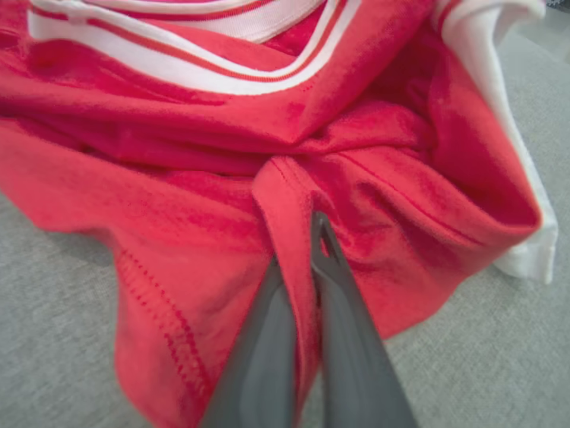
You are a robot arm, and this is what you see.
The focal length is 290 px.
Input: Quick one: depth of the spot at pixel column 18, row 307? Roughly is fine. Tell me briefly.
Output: Measured from the camera, the spot at pixel column 18, row 307 is 4 in away.
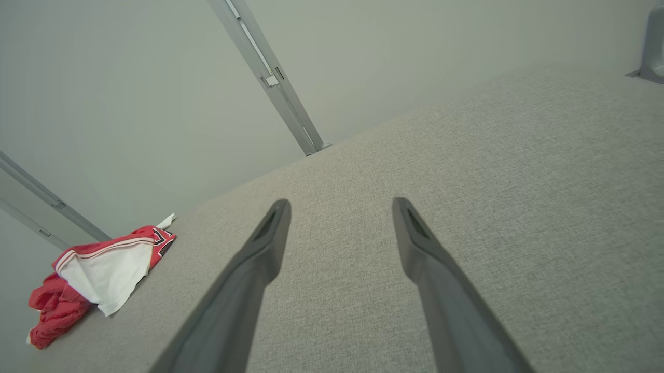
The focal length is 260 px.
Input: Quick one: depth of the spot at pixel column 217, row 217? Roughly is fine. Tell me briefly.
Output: Measured from the camera, the spot at pixel column 217, row 217 is 18 in away.
